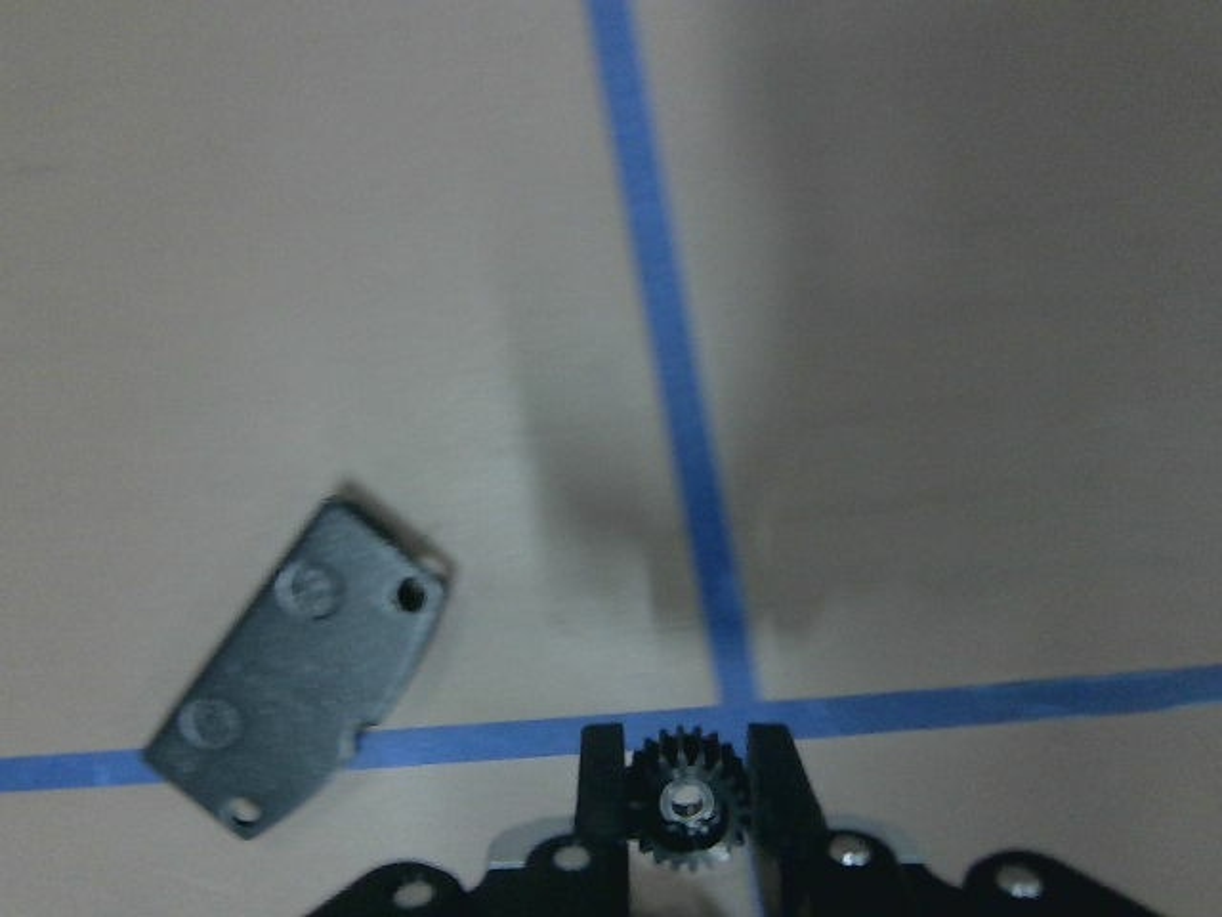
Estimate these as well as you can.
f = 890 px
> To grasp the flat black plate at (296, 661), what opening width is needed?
43mm
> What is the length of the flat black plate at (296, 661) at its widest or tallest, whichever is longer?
91mm
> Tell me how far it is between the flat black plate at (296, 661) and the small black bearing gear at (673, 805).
111mm
